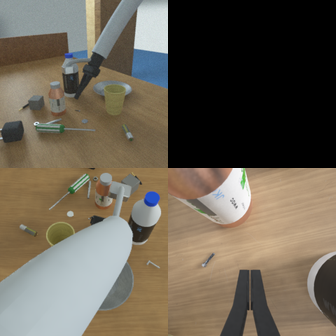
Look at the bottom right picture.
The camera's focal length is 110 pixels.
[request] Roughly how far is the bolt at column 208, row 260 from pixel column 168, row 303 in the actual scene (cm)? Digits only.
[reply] 7.1
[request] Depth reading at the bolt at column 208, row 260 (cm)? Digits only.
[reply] 11.9
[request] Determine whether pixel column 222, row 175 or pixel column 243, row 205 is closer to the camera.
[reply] pixel column 222, row 175
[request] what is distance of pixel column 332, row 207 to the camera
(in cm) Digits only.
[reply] 10.8
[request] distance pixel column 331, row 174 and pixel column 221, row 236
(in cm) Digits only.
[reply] 12.4
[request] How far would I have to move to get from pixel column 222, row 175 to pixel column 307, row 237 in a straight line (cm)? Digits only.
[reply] 9.2
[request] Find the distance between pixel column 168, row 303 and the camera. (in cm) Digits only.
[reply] 12.7
